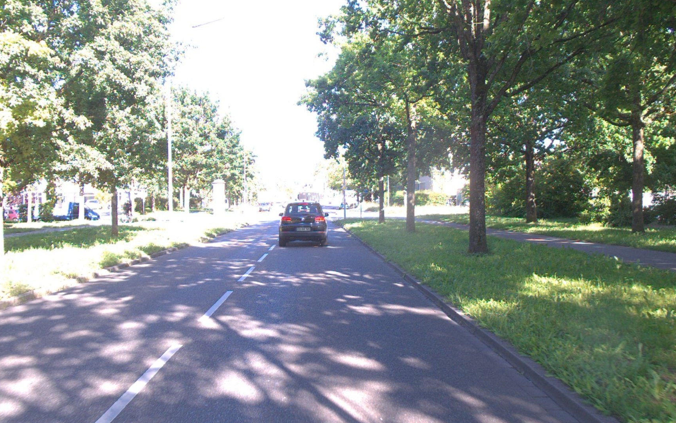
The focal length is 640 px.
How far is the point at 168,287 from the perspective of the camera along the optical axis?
12004 mm

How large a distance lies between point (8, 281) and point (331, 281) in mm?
6025

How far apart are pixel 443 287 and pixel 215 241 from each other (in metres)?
18.5

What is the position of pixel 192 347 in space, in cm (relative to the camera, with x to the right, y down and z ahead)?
(-156, 138, 679)

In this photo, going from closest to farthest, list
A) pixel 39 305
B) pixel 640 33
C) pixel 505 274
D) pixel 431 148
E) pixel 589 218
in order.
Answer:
pixel 640 33, pixel 39 305, pixel 505 274, pixel 589 218, pixel 431 148

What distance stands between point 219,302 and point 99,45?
27.7 ft

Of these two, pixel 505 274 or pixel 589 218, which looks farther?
pixel 589 218

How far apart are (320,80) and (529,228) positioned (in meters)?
12.1

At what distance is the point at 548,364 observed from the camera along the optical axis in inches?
229

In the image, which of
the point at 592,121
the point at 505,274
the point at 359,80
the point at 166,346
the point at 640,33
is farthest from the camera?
the point at 592,121

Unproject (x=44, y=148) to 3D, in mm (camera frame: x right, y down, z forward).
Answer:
(-7992, -1626, 17223)

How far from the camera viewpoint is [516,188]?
1863 inches

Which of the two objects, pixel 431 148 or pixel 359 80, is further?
pixel 431 148

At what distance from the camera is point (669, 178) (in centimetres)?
3054

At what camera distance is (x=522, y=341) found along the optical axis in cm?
670

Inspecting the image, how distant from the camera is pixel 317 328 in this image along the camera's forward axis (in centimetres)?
794

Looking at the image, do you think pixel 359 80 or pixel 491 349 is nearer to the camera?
pixel 491 349

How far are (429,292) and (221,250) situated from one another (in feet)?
38.7

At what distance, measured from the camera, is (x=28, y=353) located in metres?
6.68

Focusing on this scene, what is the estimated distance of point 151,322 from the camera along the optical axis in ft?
27.7

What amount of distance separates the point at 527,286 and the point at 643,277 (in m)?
2.52

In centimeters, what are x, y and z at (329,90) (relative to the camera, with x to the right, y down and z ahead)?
(-40, -510, 2795)

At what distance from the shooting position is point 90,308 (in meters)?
9.81
